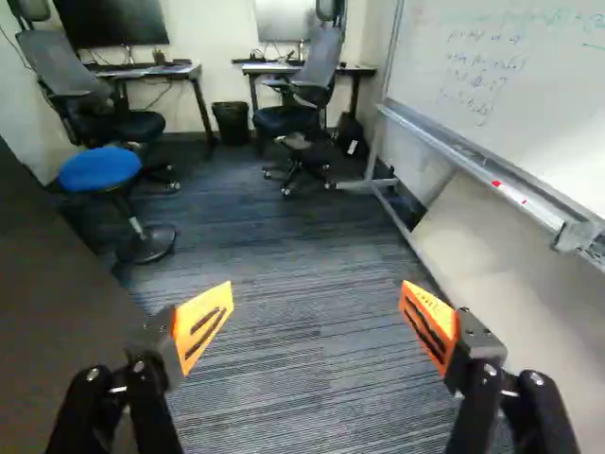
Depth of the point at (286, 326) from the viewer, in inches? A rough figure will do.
41 in
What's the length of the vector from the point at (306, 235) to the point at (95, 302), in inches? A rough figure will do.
42 in
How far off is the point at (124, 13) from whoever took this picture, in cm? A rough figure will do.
182 cm
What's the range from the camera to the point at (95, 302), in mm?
657 mm
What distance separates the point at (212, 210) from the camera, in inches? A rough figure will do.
66 in
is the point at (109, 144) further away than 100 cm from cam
Yes
